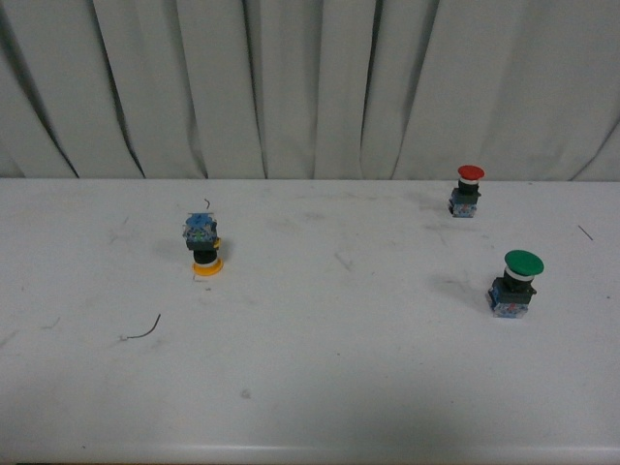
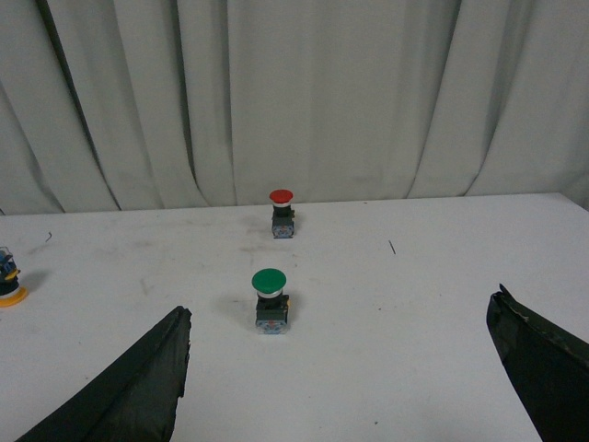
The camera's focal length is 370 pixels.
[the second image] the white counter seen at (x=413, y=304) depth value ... 47.4cm.
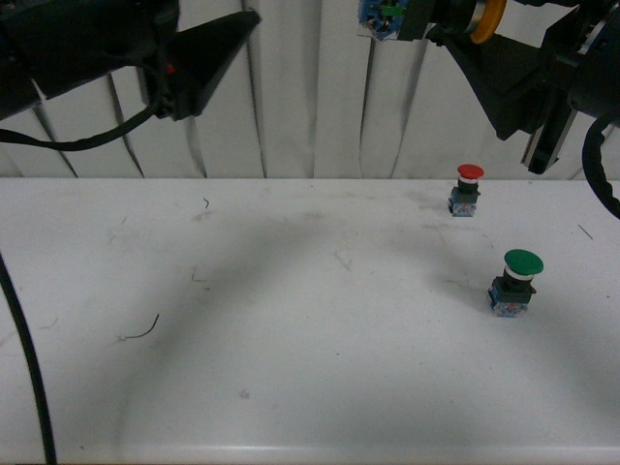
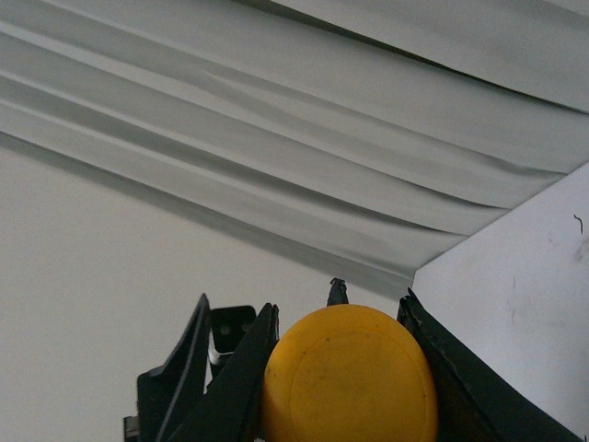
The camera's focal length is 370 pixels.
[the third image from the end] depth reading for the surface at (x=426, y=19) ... 53.9cm.
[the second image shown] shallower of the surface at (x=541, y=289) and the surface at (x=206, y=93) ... The surface at (x=541, y=289).
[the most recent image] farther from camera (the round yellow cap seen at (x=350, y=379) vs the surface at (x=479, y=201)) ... The surface at (x=479, y=201).
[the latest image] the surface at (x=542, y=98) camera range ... 38.6cm.
